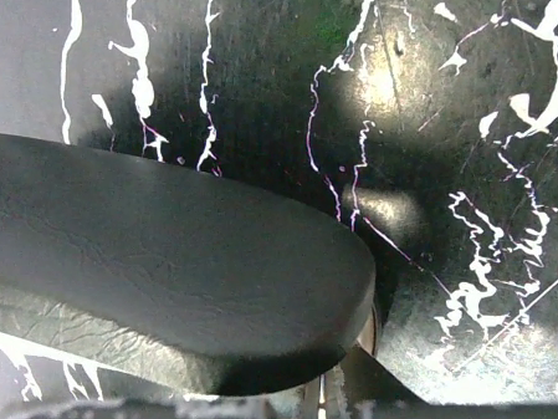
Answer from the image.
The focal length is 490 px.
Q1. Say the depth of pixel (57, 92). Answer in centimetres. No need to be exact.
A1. Maybe 18 centimetres.

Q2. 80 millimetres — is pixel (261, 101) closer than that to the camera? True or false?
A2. False.

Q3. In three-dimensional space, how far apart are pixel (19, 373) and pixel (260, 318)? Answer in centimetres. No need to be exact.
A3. Close to 25 centimetres.

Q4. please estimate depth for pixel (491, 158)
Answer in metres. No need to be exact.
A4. Pixel (491, 158) sits about 0.11 metres away.

